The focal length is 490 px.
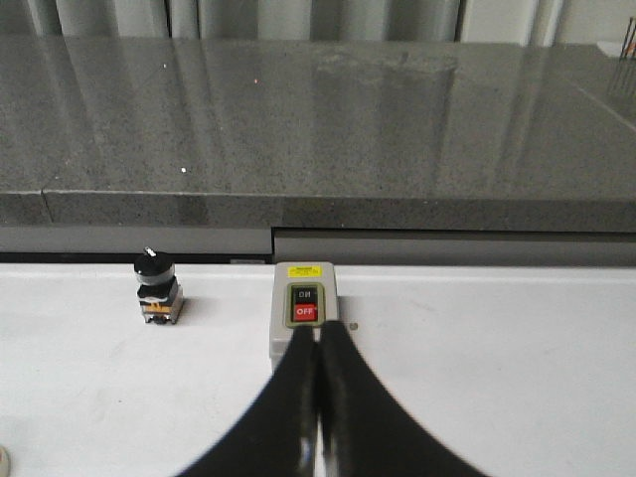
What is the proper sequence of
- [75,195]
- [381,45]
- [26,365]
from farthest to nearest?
1. [381,45]
2. [75,195]
3. [26,365]

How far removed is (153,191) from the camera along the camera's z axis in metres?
0.489

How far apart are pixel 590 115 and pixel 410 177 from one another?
0.341m

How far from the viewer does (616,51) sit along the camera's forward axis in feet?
3.237

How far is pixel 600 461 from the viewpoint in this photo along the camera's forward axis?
14.45 inches

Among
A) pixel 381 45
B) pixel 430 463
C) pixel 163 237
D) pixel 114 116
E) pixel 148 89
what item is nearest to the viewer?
pixel 430 463

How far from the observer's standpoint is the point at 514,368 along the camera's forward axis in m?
0.439

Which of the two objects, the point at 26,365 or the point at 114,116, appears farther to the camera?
the point at 114,116

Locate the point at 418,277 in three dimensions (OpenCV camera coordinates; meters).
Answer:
(0.115, 0.056, 0.539)

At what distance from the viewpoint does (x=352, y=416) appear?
0.075 m

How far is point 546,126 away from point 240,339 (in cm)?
48.4

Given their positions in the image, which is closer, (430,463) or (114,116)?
(430,463)

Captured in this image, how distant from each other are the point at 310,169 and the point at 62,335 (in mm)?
293

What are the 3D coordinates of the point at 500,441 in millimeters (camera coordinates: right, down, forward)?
(142, 165, 379)

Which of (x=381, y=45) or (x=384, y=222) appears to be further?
(x=381, y=45)

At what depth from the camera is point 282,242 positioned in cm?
53.9

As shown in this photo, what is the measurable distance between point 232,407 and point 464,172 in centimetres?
34.0

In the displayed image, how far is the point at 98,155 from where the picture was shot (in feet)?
1.805

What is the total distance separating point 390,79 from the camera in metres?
0.805

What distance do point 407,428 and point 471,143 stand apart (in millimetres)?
578

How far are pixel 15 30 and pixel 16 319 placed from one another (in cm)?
78.9

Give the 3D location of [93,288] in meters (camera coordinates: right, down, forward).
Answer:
(-0.230, 0.064, 0.513)

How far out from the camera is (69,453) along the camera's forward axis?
1.197 ft
